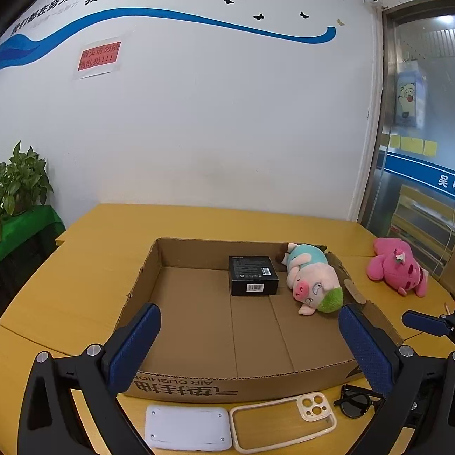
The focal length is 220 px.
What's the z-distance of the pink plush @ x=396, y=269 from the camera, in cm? 52.5 cm
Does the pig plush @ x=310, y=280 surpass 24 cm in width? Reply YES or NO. NO
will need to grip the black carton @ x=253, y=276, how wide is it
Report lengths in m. 0.103 m
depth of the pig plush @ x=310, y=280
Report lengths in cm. 41.1 cm
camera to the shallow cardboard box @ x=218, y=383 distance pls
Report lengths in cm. 20.3 cm
